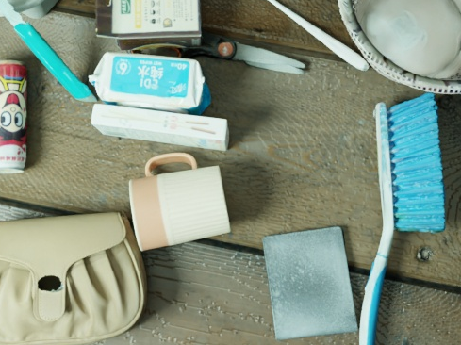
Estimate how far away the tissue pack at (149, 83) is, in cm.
103.2
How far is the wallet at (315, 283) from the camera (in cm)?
101.0
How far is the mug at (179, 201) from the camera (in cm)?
101.4
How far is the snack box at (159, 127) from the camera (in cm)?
102.3
